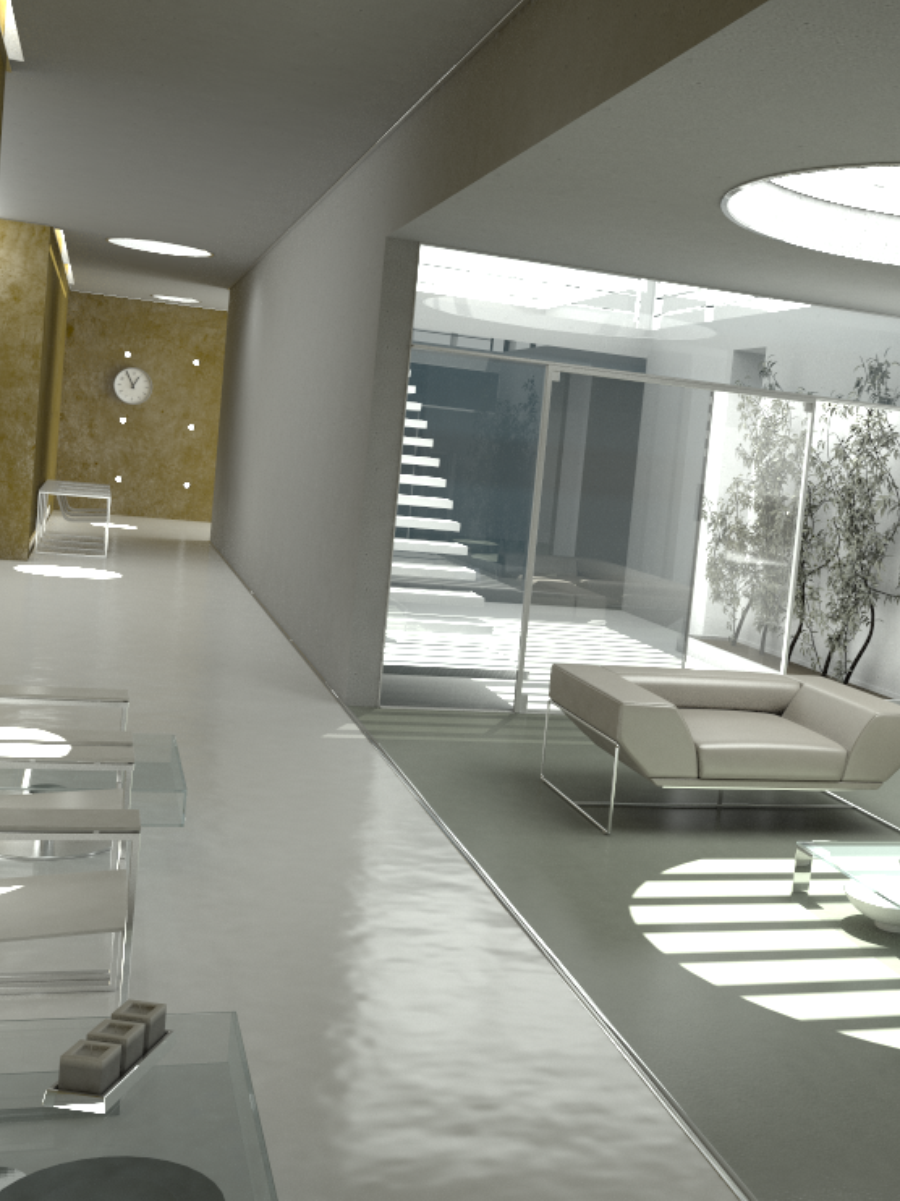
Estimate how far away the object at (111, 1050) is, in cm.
274.7
